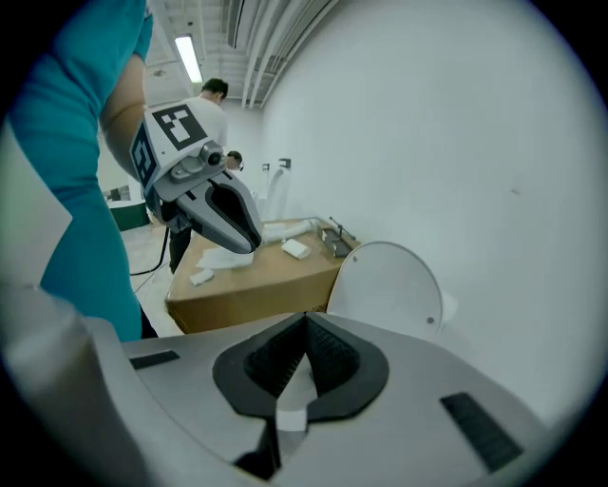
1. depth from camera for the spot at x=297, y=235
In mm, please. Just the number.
777
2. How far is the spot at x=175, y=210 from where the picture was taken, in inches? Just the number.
4.7
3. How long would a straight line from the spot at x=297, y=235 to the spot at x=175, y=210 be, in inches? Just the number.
26.2
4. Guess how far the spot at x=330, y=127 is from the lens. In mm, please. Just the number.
825
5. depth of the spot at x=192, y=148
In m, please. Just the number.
0.109
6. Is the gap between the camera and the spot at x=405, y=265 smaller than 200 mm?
no
